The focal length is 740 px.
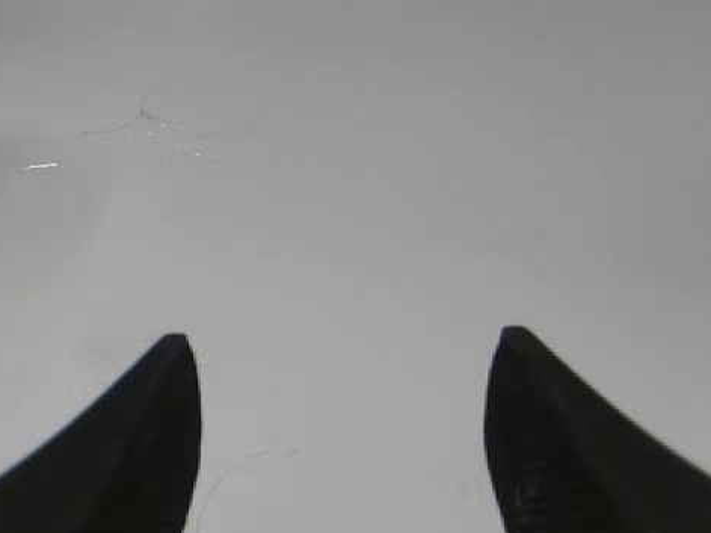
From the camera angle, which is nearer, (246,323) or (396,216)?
(246,323)

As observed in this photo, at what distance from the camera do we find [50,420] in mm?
328

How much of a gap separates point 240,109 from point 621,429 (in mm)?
391

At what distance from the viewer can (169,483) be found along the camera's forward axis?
0.336 feet

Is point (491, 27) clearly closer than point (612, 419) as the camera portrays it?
No

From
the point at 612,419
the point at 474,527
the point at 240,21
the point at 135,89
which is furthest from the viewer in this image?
the point at 240,21

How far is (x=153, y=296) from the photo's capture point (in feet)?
1.207

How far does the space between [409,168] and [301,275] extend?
98mm

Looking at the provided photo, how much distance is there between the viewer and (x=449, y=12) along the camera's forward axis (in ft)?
1.696

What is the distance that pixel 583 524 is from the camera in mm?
83

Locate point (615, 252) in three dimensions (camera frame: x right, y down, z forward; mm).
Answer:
(140, -7, 401)

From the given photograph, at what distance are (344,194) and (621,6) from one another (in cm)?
27.4

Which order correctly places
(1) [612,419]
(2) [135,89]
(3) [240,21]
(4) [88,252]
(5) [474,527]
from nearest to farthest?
(1) [612,419]
(5) [474,527]
(4) [88,252]
(2) [135,89]
(3) [240,21]

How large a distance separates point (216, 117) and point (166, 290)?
126 millimetres

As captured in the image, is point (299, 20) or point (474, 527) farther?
point (299, 20)

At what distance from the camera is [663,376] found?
35.9 centimetres

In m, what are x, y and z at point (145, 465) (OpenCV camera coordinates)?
(-0.026, 0.024, 0.092)

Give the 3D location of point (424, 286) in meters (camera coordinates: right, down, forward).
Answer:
(0.036, 0.010, 0.381)

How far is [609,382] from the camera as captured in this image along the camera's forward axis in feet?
1.167

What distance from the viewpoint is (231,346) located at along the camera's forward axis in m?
0.355

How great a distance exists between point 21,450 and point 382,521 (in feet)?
0.510

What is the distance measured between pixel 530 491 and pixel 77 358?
288 millimetres

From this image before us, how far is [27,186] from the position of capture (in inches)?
15.90
